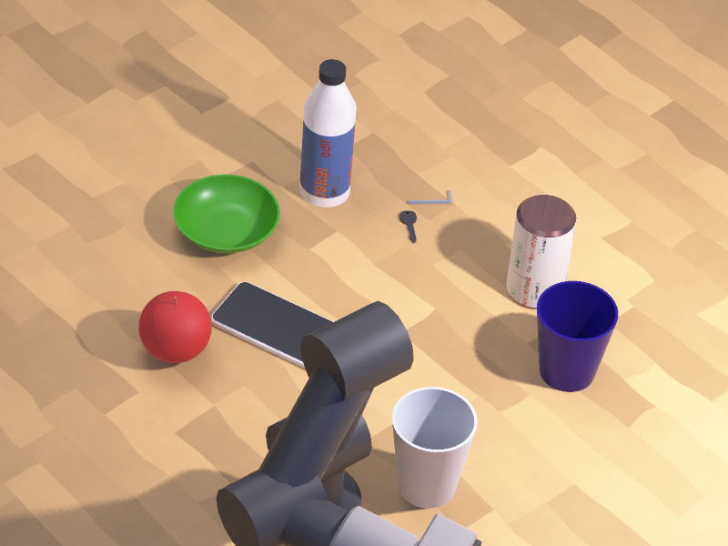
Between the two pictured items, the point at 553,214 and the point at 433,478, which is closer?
the point at 433,478

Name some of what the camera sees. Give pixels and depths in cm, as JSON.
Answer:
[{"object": "can", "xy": [540, 247], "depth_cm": 277.4}, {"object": "key", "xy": [409, 221], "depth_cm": 292.7}]

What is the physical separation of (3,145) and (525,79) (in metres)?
0.643

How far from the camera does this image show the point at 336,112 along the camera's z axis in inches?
111.84

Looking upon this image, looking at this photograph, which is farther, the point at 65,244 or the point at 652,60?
the point at 652,60

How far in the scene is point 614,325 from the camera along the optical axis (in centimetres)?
270.3

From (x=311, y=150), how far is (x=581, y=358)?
410 mm

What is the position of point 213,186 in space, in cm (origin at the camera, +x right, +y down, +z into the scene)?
(-17.4, -10.0, 292.6)

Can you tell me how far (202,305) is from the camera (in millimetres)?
2739

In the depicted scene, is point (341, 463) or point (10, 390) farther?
point (10, 390)

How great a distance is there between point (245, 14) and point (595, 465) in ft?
2.668

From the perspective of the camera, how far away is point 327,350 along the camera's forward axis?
2343 mm

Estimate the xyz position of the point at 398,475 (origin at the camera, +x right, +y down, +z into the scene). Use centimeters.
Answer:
(3.5, 21.0, 263.3)

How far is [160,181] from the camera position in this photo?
2.954 m

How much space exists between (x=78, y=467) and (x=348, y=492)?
11.30 inches

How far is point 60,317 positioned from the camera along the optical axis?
2.797 metres

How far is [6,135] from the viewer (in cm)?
299.3

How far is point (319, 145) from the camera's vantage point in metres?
2.871
